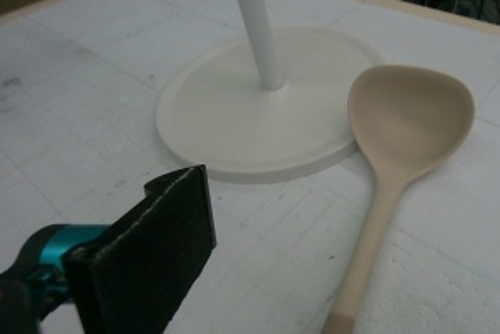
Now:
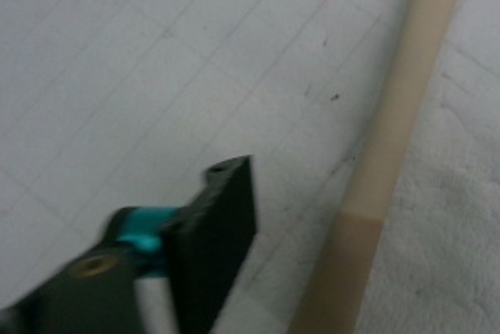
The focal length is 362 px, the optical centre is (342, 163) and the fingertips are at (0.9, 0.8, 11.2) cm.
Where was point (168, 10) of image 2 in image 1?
[244, 214]
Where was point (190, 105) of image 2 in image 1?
[249, 263]
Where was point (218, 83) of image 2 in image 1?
[266, 251]
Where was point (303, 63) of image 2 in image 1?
[314, 240]
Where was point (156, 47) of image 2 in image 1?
[235, 232]
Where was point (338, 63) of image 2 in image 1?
[333, 239]
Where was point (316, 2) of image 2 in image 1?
[323, 208]
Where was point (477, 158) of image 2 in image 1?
[415, 290]
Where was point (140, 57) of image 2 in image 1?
[226, 237]
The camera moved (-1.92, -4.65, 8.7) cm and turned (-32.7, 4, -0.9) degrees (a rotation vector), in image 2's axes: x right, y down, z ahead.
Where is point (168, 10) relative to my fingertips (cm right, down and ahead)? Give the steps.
Match in image 1: (244, 214)
Lens distortion: small
With the camera's turn undone = (244, 214) rotated by (32.7, -4, 0.9) degrees = (206, -7)
Parallax in x = 206 - 168 = 38 px
Pixels from centre = 206 - 342 = -136 px
Depth = (focal length * move right - pixels from centre * move ahead) / parallax = (362 * (-1.92) - (-136) * 8.7) / 38 = (-695.04 - (-1183.2)) / 38 = 488.16 / 38 = 12.8 cm
Right of the camera = (x - centre x) * depth / focal length = (168 - 342) * 12.8 / 362 = -6.2 cm
Down from the camera = (y - centre y) * depth / focal length = (10 - 163) * 12.8 / 362 = -5.4 cm
From the fingertips = (right, down, depth) - fingertips = (-6.2, -5.4, 12.8) - (0.9, 0.8, 11.2) = (-7.1, -6.2, 1.6) cm
Between the fingers? no
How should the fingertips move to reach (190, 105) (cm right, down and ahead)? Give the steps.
Match in image 1: (249, 263)
Lens distortion: small
With the camera's turn undone = (249, 263) rotated by (32.7, -4, 0.9) degrees = (220, 49)
Parallax in y = 49 - 105 = -56 px
Pixels from centre = 49 - 163 = -114 px
Depth = (focal length * move down - pixels from centre * move ahead) / parallax = (362 * (-4.65) - (-114) * 8.7) / (-56) = (-1683.3 - (-991.8)) / (-56) = -691.5 / (-56) = 12.3 cm
Right of the camera = (x - centre x) * depth / focal length = (190 - 342) * 12.3 / 362 = -5.2 cm
Down from the camera = (y - centre y) * depth / focal length = (105 - 163) * 12.3 / 362 = -2.0 cm
From the fingertips = (right, down, depth) - fingertips = (-5.2, -2.0, 12.3) - (0.9, 0.8, 11.2) = (-6.1, -2.8, 1.1) cm
Between the fingers? no
